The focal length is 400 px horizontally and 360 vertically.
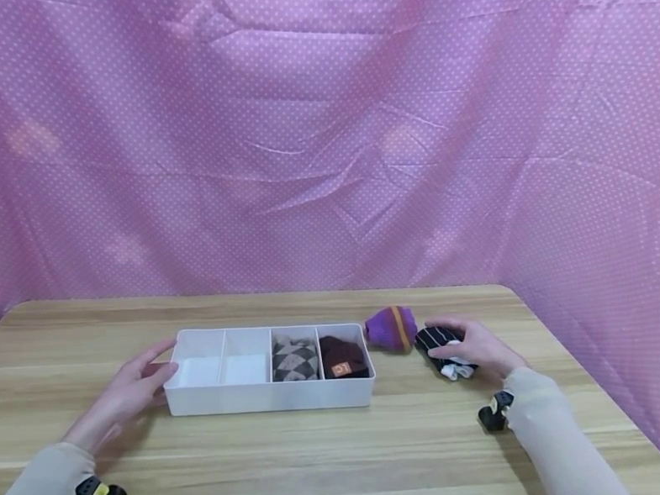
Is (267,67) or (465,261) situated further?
(465,261)

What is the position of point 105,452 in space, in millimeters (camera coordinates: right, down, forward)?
(-293, 296, 523)

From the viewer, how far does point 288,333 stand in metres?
0.66

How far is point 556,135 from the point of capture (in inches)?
28.46

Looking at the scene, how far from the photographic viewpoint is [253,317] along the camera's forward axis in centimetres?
74.3

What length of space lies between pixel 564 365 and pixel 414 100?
544 mm

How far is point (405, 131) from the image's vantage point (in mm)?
694

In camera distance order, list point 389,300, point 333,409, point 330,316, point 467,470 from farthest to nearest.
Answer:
point 389,300 → point 330,316 → point 333,409 → point 467,470

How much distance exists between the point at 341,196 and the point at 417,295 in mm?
286

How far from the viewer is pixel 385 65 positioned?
0.61 metres

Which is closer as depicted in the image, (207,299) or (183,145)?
(183,145)

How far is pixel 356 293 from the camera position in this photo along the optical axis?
0.86 meters

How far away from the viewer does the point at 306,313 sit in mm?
761

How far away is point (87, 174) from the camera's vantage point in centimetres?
64.3

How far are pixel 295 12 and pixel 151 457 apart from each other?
2.250ft

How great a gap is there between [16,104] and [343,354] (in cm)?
63.9

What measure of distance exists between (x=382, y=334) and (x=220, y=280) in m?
0.34

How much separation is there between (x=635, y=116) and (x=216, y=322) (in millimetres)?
770

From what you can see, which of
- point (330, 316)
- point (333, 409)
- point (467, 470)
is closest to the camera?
point (467, 470)

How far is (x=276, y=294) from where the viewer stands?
834 millimetres

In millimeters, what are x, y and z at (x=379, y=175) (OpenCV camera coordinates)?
(89, -144, 728)

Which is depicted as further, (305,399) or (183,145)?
(183,145)

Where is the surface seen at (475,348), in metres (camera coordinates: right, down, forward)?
(0.212, 0.164, 0.618)
